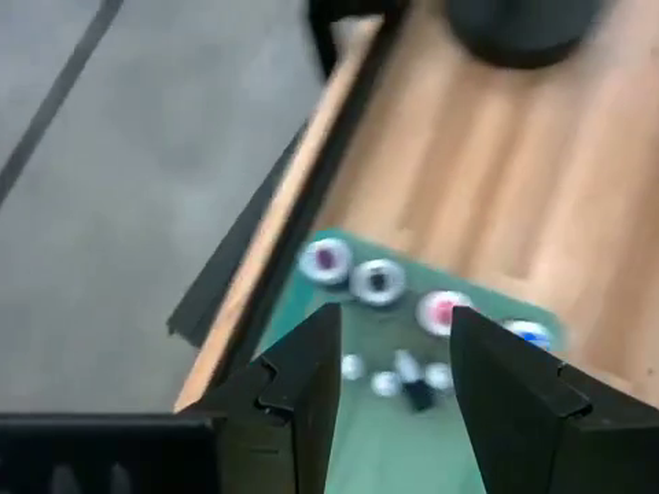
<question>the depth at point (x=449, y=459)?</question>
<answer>Around 12.8 in.</answer>
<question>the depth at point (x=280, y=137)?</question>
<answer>Around 54.4 in.</answer>
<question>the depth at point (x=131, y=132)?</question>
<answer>Around 58.7 in.</answer>
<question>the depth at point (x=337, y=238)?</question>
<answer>Around 15.3 in.</answer>
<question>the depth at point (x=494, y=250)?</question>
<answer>Around 14.2 in.</answer>
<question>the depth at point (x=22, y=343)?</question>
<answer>Around 54.2 in.</answer>
